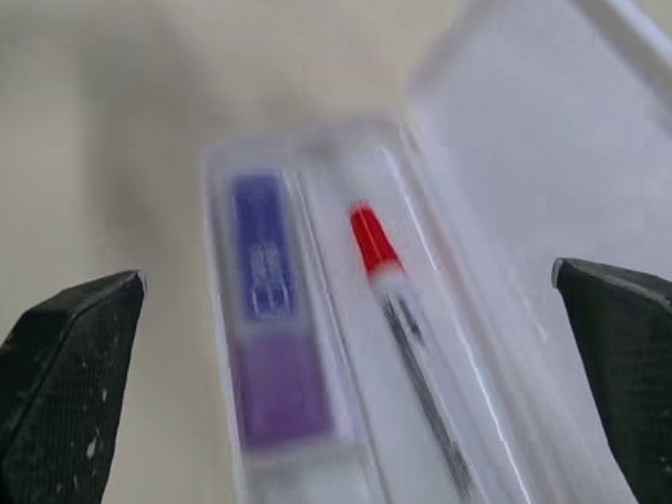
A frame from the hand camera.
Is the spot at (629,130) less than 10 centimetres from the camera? no
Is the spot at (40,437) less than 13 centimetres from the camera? yes
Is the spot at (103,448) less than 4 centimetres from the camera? no
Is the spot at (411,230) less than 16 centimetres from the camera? no
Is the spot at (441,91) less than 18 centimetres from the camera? no
